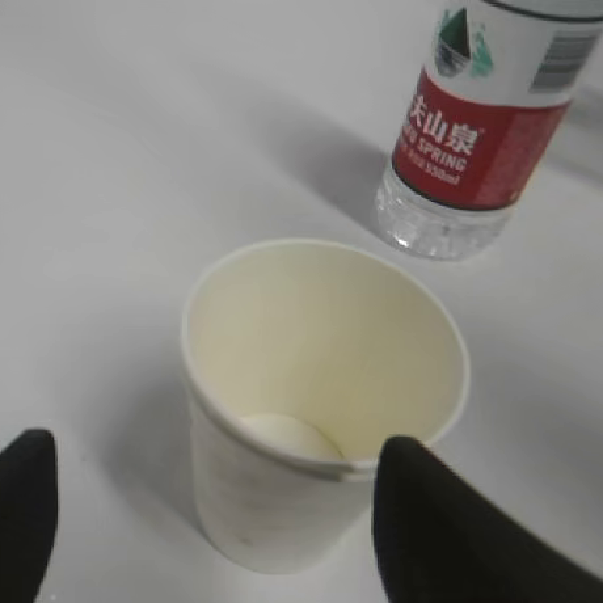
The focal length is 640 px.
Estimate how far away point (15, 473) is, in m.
0.105
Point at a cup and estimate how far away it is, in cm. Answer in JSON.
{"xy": [320, 354], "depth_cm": 20.8}
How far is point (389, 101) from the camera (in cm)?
42.2
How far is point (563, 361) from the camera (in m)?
0.270
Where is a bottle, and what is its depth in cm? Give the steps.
Location: (501, 75)
Opposite edges: (421, 76), (547, 143)
Apparent span = √((547 − 421)² + (143 − 76)²) = 143 px
True span ≈ 5.9 cm
Depth = focal length × true span / apparent span = 640 × 5.9 / 143 = 26.4 cm
